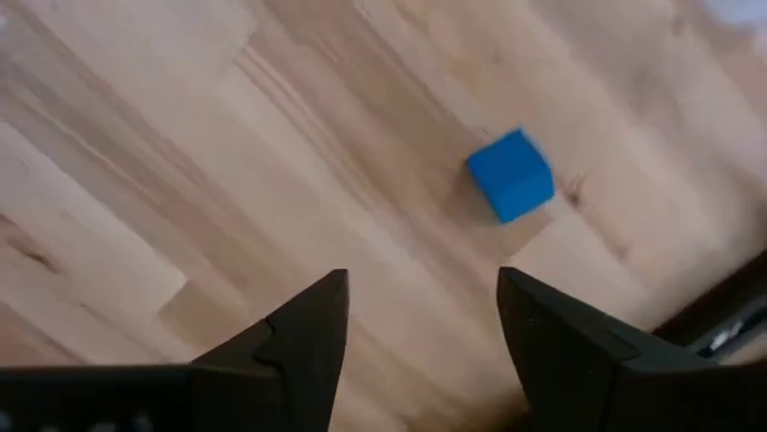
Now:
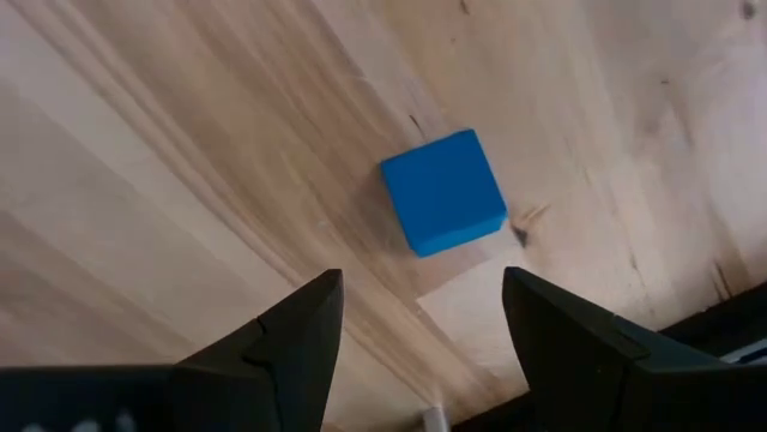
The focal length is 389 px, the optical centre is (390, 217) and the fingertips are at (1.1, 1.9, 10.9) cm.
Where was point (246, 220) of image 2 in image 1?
[383, 208]
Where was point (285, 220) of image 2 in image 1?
[409, 207]
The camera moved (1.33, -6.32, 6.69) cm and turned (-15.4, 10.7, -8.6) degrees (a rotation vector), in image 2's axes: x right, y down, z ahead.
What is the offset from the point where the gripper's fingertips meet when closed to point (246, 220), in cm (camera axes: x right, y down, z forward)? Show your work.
Same point in image 1: (383, 208)
Lens distortion: small
Without the rotation = (383, 208) rotated by (15.4, -10.7, 8.6) degrees = (317, 92)
Shift in y = 92 - 220 = -128 px
Pixels from centre = 92 - 217 = -125 px
Depth = (focal length · move down - pixels from centre · move ahead) / shift = (389 · (-6.32) - (-125) · 6.69) / (-128) = (-2458.48 - (-836.25)) / (-128) = -1622.23 / (-128) = 12.7 cm
Right of the camera = (x - centre x) · depth / focal length = (246 - 390) · 12.7 / 389 = -4.7 cm
Down from the camera = (y - centre y) · depth / focal length = (220 - 217) · 12.7 / 389 = 0.1 cm
Offset = (right, down, depth) - fingertips = (-4.7, 0.1, 12.7) - (1.1, 1.9, 10.9) = (-5.8, -1.8, 1.8) cm
Is that point where the fingertips would close? no
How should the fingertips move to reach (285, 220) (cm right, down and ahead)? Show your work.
Same point in image 1: (409, 207)
Lens distortion: small
Without the rotation = (409, 207) rotated by (15.4, -10.7, 8.6) degrees = (345, 96)
Shift in y = 96 - 220 = -124 px
Pixels from centre = 96 - 217 = -121 px
Depth = (focal length · move down - pixels from centre · move ahead) / shift = (389 · (-6.32) - (-121) · 6.69) / (-124) = (-2458.48 - (-809.49)) / (-124) = -1648.99 / (-124) = 13.3 cm
Right of the camera = (x - centre x) · depth / focal length = (285 - 390) · 13.3 / 389 = -3.6 cm
Down from the camera = (y - centre y) · depth / focal length = (220 - 217) · 13.3 / 389 = 0.1 cm
Offset = (right, down, depth) - fingertips = (-3.6, 0.1, 13.3) - (1.1, 1.9, 10.9) = (-4.7, -1.8, 2.4) cm
Is that point where the fingertips would close? no
